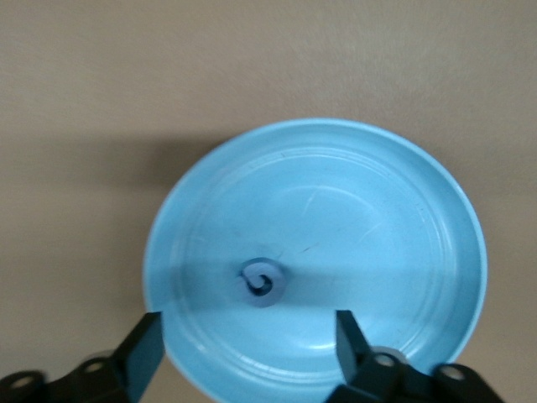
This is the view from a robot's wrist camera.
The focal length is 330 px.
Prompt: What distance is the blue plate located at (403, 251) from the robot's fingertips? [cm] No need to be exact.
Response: 11 cm

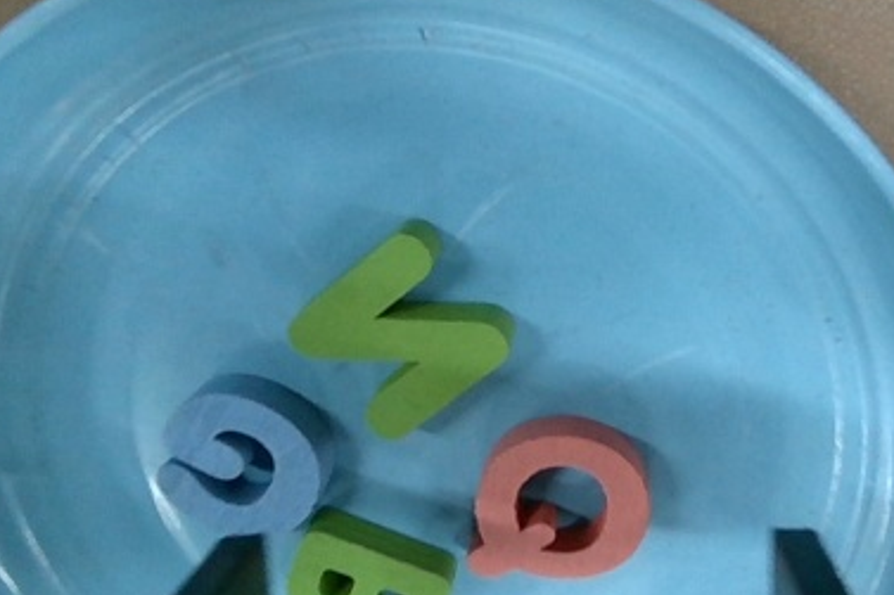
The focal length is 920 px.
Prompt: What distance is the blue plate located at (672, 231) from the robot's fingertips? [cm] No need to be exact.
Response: 7 cm

